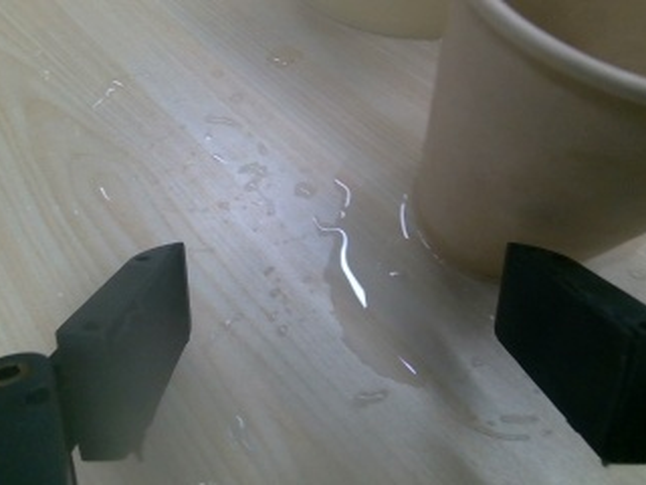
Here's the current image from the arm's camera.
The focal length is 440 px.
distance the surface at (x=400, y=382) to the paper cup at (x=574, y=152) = 7.4 centimeters
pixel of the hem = not in frame
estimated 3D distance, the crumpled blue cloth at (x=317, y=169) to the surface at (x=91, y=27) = no crumpled blue cloth in view
